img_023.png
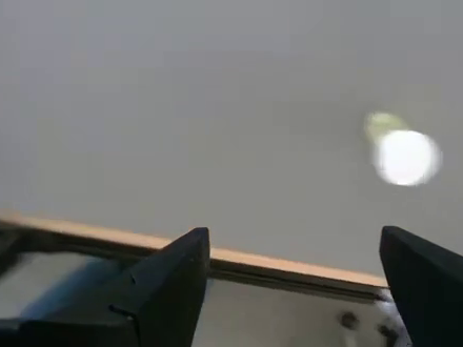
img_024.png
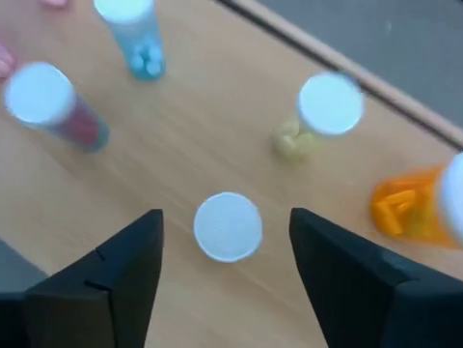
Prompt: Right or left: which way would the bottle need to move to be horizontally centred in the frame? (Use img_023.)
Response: left

